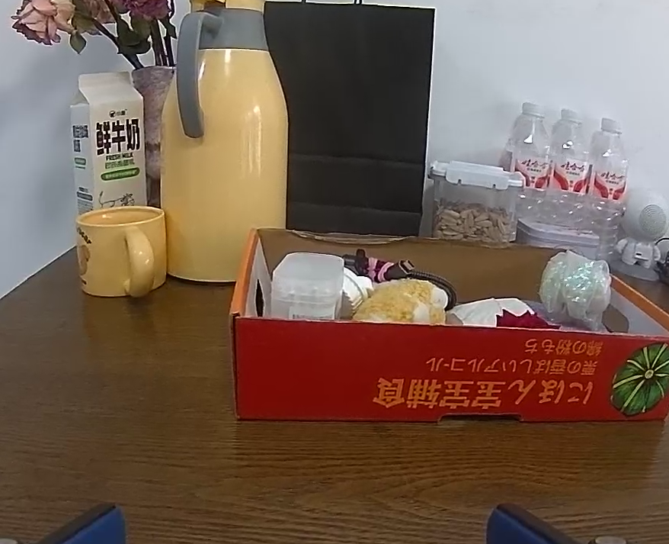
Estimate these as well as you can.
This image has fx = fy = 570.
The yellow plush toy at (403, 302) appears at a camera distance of 0.40 m.
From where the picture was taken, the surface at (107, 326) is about 0.48 m away.
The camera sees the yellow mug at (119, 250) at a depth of 0.53 m.
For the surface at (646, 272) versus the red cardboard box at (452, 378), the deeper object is the surface at (646, 272).
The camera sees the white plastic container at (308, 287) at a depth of 0.36 m.
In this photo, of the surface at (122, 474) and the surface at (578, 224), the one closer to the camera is the surface at (122, 474).
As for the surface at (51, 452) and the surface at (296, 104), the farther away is the surface at (296, 104).
